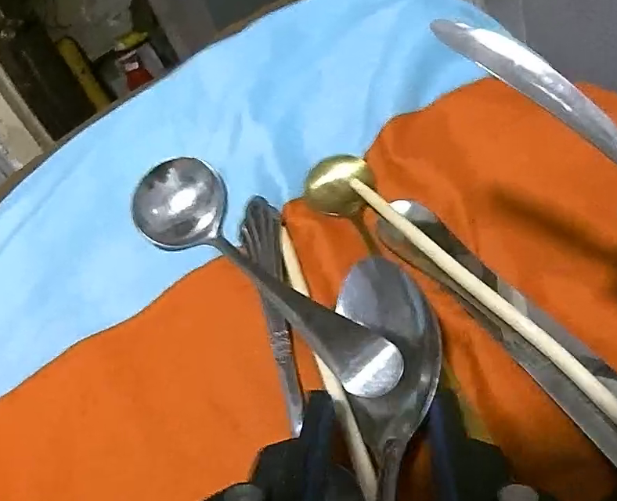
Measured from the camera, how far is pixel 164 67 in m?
1.53

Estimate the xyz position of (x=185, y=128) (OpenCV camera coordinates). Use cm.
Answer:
(-6.6, -6.4, 24.4)

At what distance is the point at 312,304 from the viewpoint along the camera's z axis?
0.15m

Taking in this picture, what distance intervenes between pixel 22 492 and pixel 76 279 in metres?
0.10

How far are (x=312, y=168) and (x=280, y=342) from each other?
8.2cm

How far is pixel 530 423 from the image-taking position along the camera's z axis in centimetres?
10.7

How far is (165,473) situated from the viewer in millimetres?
135

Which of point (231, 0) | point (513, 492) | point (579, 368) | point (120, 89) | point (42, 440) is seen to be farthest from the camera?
point (120, 89)

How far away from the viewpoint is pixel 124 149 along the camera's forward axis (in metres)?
0.25

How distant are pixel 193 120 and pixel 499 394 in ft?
0.67

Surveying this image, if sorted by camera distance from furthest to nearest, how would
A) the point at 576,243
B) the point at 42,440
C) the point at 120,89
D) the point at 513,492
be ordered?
the point at 120,89
the point at 42,440
the point at 576,243
the point at 513,492

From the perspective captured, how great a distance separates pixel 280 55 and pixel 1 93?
1.579 ft

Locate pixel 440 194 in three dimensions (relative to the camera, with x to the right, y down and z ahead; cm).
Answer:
(4.8, -2.1, 17.2)

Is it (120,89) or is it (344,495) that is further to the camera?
(120,89)

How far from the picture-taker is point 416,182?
0.18 metres

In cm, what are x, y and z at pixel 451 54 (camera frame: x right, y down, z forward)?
(7.0, -10.1, 22.3)

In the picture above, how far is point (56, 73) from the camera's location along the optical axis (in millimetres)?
1197

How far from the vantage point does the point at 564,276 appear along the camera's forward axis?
5.24 inches

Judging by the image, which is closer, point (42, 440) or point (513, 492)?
point (513, 492)

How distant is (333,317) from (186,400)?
5.8 cm

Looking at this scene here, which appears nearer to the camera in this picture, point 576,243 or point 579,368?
point 579,368

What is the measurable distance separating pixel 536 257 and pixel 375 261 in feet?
0.17

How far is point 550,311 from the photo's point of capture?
127mm
